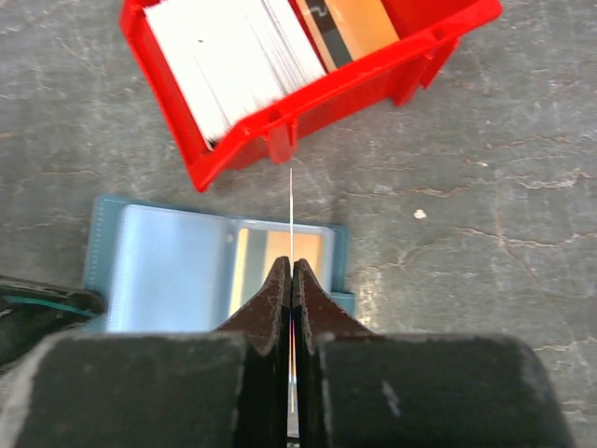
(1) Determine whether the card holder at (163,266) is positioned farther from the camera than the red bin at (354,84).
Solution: yes
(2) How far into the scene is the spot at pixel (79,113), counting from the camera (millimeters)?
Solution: Roughly 253 millimeters.
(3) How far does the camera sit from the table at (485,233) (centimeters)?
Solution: It's about 24.3 centimeters away.
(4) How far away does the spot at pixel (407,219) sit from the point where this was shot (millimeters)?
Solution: About 244 millimeters.
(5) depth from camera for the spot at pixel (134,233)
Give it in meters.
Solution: 0.228 meters from the camera.
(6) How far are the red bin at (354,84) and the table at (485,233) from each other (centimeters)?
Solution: Looks like 14.1 centimeters.
